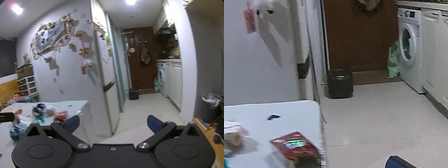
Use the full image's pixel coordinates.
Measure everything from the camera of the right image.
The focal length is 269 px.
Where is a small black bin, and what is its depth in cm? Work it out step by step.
Position in the image: (338, 82)
Opposite edges: (327, 84), (353, 84)
Size in the image = 353 - 327 = 26 px
Physical size ≈ 25.7 cm
Depth = focal length · physical size / size in the image = 269 · 25.7 / 26 = 265.9 cm
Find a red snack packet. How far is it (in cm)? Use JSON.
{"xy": [297, 150], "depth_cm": 39.8}
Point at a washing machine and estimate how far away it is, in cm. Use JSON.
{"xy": [410, 46], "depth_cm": 247.7}
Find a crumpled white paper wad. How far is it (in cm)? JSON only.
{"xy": [229, 134], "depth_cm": 45.8}
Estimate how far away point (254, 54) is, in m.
1.153
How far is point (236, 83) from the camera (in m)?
1.206
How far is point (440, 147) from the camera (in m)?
1.606
